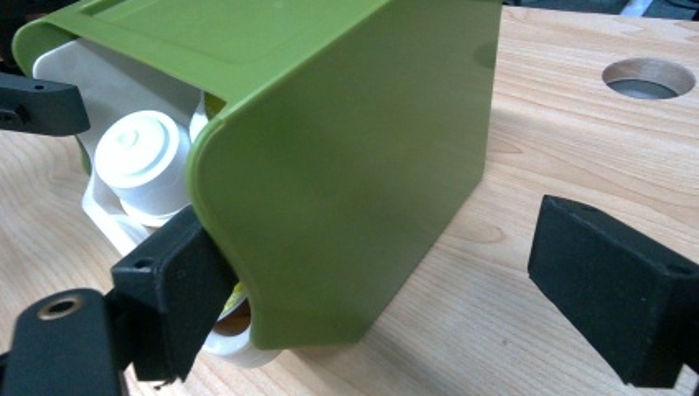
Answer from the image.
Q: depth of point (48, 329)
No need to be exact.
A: 5 centimetres
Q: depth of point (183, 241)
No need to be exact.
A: 7 centimetres
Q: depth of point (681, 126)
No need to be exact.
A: 21 centimetres
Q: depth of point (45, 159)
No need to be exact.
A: 33 centimetres
